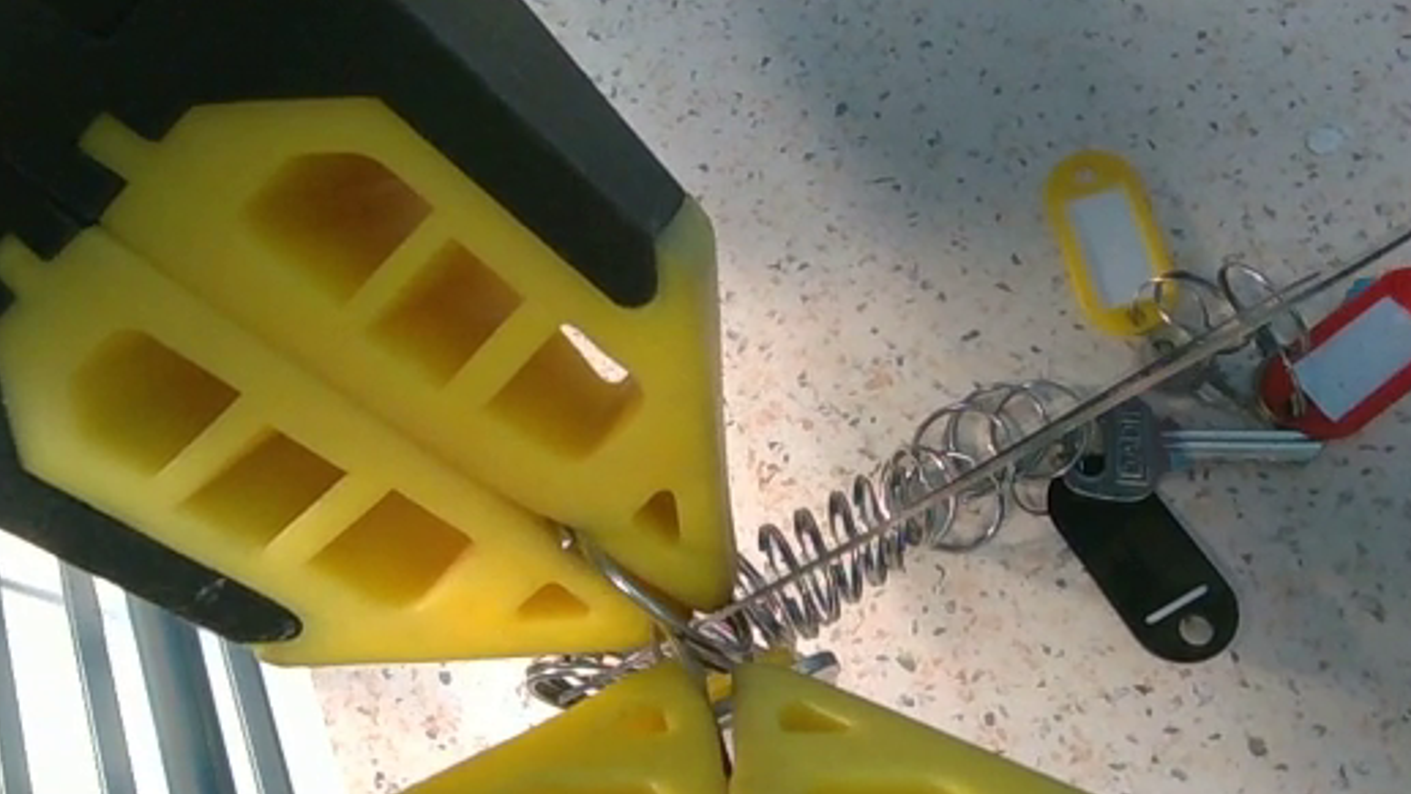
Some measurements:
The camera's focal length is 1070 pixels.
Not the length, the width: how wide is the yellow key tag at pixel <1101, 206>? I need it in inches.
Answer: 1 in.
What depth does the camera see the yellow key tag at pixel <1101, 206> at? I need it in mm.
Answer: 258 mm.
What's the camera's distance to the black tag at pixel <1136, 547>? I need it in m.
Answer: 0.23 m.
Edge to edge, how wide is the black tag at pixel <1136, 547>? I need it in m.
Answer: 0.02 m.
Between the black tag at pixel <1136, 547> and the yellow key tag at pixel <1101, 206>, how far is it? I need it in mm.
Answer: 83 mm.
